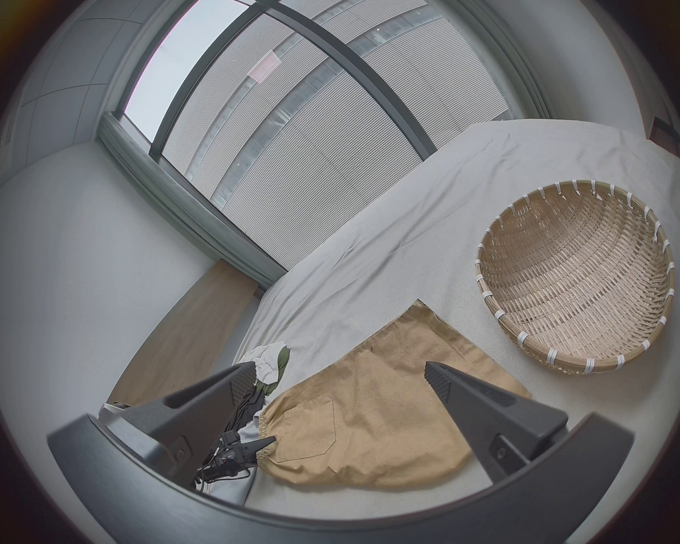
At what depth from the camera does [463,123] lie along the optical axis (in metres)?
0.786

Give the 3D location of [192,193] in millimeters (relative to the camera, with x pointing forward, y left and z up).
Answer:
(1141, 1159, 620)

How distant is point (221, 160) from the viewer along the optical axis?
3.560 ft

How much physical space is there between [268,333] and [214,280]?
0.744 m

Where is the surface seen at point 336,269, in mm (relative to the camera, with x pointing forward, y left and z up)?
(735, 8, 11)

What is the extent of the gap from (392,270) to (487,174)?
420 millimetres

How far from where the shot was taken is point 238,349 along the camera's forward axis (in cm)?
100.4

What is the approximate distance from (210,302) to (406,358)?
1275 mm

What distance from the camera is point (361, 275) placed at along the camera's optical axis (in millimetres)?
571

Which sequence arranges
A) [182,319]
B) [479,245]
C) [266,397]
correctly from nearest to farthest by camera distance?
[479,245], [266,397], [182,319]

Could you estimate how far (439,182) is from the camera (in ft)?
1.963

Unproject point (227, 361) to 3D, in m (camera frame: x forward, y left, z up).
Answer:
(0.991, 0.709, -0.567)

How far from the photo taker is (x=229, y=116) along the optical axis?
91.0cm

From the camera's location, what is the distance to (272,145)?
1.037 meters

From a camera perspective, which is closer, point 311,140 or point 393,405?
point 393,405

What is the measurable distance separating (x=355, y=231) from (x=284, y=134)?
82.9 cm

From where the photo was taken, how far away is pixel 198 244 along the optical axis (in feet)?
4.176

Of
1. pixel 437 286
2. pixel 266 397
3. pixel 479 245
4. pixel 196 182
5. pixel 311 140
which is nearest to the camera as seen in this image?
pixel 479 245

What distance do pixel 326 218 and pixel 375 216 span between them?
54.0 cm

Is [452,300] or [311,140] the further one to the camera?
[311,140]

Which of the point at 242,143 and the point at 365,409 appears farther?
the point at 242,143

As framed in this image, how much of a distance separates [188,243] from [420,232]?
167.8 centimetres

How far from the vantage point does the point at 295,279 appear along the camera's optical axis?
1.093 m
